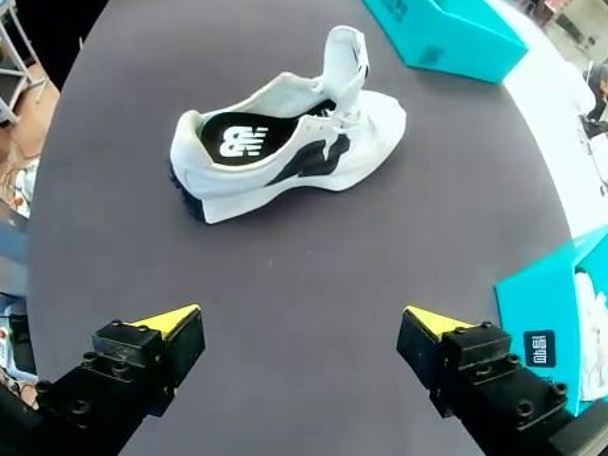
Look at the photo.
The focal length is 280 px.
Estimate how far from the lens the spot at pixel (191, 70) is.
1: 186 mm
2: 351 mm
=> 2
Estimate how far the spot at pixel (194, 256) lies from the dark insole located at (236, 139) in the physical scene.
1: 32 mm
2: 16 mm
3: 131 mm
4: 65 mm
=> 3
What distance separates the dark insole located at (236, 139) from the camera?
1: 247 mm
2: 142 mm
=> 1
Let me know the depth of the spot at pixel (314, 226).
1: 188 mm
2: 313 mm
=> 2
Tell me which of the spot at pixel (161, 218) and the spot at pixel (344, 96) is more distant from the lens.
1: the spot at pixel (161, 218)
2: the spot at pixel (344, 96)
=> 1
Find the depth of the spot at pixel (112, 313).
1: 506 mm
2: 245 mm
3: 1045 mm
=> 2
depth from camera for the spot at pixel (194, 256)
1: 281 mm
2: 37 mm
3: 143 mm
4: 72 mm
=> 1
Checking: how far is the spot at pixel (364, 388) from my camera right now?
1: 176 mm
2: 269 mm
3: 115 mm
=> 2
